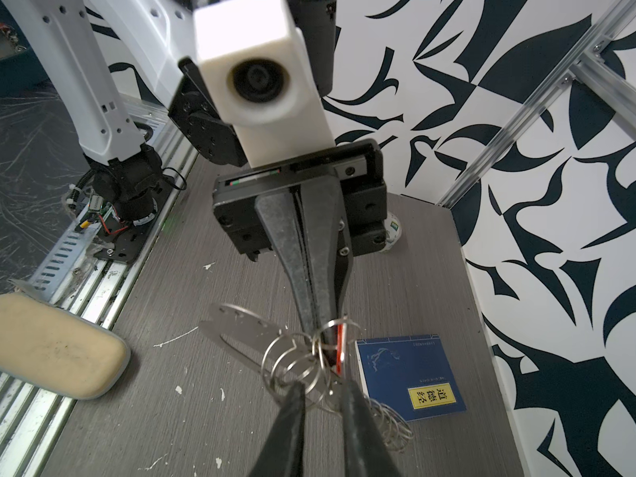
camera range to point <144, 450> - 34cm
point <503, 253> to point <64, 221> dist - 89cm
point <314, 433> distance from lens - 40cm
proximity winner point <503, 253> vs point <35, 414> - Point <35, 414>
